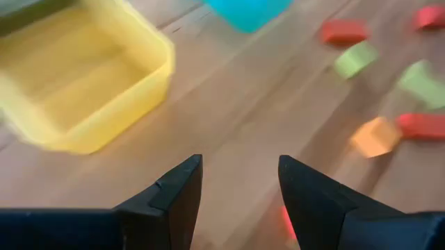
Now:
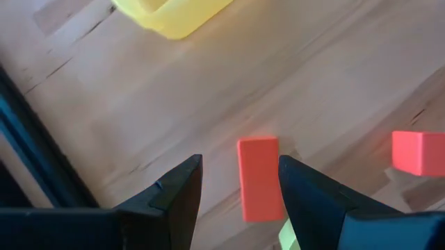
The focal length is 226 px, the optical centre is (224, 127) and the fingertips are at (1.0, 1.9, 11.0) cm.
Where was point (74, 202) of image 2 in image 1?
out of view
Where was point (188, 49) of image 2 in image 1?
[100, 161]
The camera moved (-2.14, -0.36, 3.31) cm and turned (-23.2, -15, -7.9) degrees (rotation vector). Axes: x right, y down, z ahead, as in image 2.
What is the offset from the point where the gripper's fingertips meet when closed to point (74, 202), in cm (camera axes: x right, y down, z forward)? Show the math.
In image 1: out of view, so can't triangulate
Depth ≈ 18.5 cm
Right of the camera ≈ -12.4 cm
Down from the camera ≈ 6.3 cm
From the fingertips = (right, down, depth) - fingertips = (-12.4, 6.3, 18.5) - (1.0, 1.9, 11.0) = (-13.4, 4.4, 7.5) cm
Would the fingertips close on that exact spot? no
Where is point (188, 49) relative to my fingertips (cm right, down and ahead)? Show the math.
In image 1: (100, 161)
Lens distortion: small, but the parallax is too slight for a reliable depth
Depth ≈ 19.2 cm
Right of the camera = (x - centre x) · depth / focal length = (188 - 224) · 19.2 / 226 = -3.1 cm
Down from the camera = (y - centre y) · depth / focal length = (49 - 127) · 19.2 / 226 = -6.6 cm
From the fingertips = (right, down, depth) - fingertips = (-3.1, -6.6, 19.2) - (1.0, 1.9, 11.0) = (-4.1, -8.5, 8.2) cm
Would the fingertips close on that exact spot? no
